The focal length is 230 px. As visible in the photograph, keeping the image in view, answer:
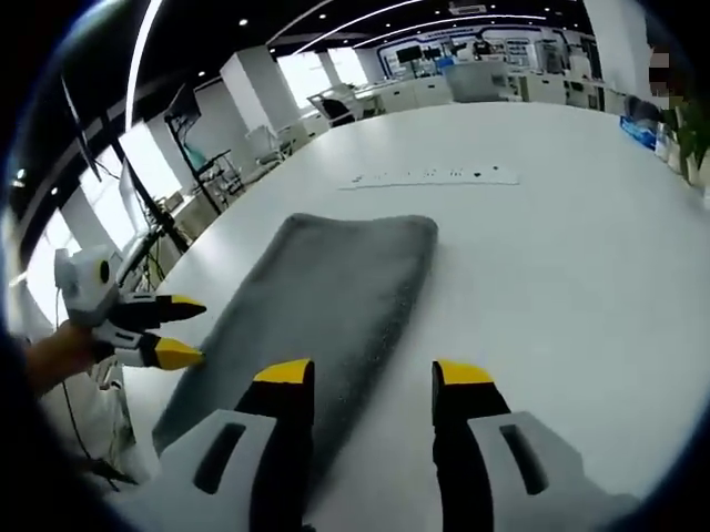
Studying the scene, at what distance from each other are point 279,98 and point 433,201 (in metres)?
4.553

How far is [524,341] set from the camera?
4.90 inches

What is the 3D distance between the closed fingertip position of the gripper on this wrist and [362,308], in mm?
49

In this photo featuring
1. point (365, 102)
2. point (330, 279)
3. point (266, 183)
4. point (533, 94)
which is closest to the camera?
point (330, 279)

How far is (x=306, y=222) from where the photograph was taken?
10.49 inches

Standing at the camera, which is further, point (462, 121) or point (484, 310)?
point (462, 121)

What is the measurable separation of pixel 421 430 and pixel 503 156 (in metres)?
0.366

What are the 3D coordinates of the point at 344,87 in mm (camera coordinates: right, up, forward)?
(-263, 1995, 2171)

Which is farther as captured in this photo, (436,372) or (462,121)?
(462,121)

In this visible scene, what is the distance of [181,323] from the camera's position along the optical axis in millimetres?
283

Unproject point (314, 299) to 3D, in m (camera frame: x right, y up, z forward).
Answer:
(-0.044, -0.034, 0.192)

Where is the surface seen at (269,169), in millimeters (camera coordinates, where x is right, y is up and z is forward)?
(-1247, 1153, 2648)

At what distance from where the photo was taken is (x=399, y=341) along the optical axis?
15.9 cm

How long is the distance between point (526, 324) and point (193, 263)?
23.35 inches

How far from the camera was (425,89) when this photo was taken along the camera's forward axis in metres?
1.854

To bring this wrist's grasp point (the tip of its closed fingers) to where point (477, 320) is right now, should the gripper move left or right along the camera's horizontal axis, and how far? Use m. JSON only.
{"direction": "right", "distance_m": 0.067}

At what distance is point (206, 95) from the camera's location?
296.3cm

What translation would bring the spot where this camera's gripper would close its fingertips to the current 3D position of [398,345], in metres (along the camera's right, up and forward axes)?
(0.011, -0.005, 0.029)

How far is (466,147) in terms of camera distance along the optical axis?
1.158ft

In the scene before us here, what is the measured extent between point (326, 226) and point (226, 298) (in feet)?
0.576

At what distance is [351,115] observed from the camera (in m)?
2.043

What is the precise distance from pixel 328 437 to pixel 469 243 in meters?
0.195

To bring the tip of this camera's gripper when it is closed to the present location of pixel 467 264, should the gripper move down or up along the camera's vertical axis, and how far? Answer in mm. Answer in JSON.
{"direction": "up", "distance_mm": 51}

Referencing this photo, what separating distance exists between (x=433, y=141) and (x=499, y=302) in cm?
38.3

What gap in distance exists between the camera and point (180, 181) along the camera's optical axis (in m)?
3.162

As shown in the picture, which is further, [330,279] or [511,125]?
[511,125]

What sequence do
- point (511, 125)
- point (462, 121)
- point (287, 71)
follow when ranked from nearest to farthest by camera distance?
point (511, 125), point (462, 121), point (287, 71)
